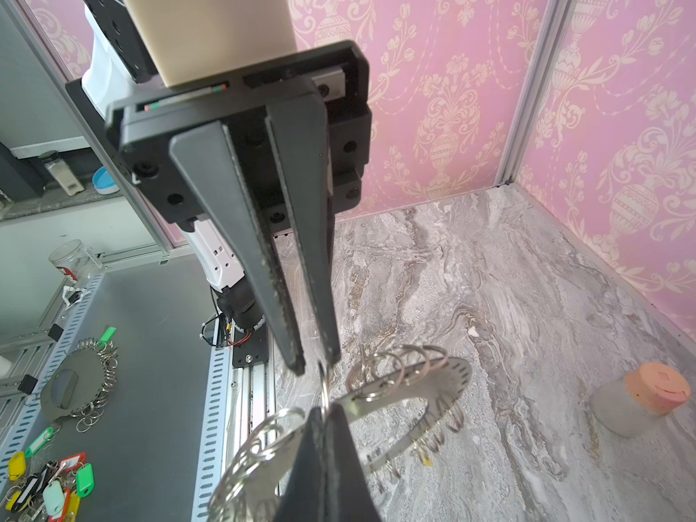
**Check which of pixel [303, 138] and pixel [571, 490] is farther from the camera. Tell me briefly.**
Probably pixel [571, 490].

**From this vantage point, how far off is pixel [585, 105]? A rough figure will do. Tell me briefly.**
It's roughly 26 inches from the lens.

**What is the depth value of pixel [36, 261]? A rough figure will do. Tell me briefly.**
Pixel [36, 261] sits about 32 inches away.

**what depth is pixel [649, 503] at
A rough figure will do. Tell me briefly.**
It's about 16 inches away.

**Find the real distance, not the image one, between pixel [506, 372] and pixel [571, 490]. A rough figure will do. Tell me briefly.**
About 6 inches, straight-line.

